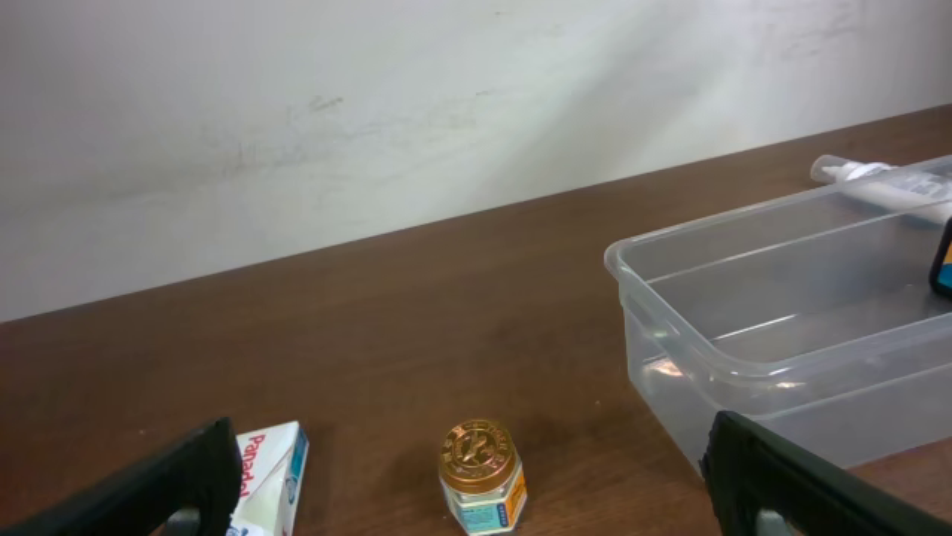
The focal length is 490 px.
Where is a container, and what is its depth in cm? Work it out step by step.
Position in the image: (481, 463)
Edges: (443, 484), (520, 470)
Apparent size = √((520 − 443)² + (484 − 470)²) = 78 px
True size ≈ 3.9 cm
Depth = focal length × true size / apparent size = 490 × 3.9 / 78 = 24.5 cm
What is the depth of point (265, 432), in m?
0.304
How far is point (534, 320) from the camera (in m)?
0.412
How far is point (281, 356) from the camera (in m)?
0.429
